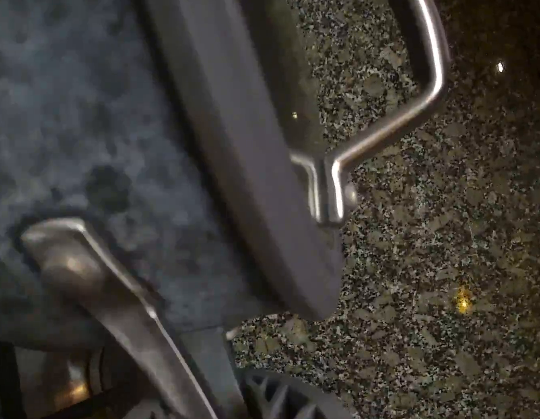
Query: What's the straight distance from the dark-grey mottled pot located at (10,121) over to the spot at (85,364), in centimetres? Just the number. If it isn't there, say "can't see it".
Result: 15.0
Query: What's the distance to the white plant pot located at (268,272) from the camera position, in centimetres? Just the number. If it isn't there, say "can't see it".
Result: can't see it
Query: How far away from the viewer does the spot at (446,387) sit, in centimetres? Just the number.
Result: 35.2
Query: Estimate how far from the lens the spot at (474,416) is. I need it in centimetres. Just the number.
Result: 34.1
